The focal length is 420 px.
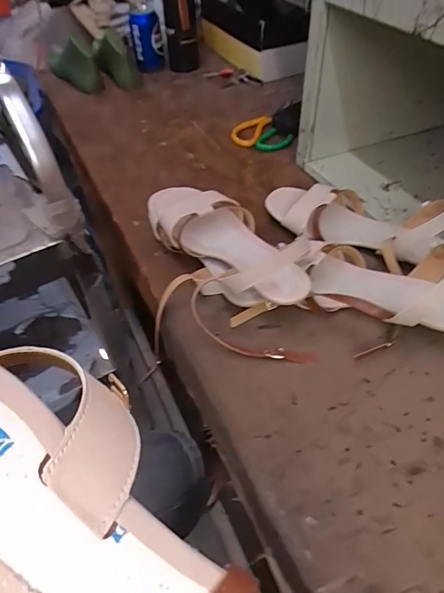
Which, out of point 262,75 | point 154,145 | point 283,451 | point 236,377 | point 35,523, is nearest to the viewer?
point 35,523

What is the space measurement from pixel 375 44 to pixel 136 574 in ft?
2.15

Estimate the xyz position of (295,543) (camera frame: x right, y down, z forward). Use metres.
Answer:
(0.054, 0.182, 0.311)

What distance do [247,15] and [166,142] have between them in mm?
449

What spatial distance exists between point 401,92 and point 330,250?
0.34m

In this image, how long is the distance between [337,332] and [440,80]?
47.8 cm

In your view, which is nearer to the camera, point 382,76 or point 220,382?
point 220,382

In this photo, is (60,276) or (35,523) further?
(60,276)

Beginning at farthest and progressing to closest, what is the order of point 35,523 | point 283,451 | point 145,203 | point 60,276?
point 145,203 > point 60,276 > point 283,451 > point 35,523

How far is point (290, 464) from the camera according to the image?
1.151 ft

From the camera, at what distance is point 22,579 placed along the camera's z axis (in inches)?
4.76

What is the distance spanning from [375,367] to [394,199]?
0.932ft

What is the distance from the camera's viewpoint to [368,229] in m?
0.55

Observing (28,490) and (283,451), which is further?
(283,451)

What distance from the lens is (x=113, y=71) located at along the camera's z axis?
3.012 feet

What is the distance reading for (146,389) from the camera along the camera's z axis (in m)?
1.03

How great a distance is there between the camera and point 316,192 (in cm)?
54.7

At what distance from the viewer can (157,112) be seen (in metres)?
0.81

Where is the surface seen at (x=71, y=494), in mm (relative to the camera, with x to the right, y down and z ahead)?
(-48, 62, 133)

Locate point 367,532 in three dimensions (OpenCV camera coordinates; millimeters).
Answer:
(108, 175, 314)

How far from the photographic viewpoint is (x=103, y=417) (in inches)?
6.03

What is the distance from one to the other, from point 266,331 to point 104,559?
32.7 cm

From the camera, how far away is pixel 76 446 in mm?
138
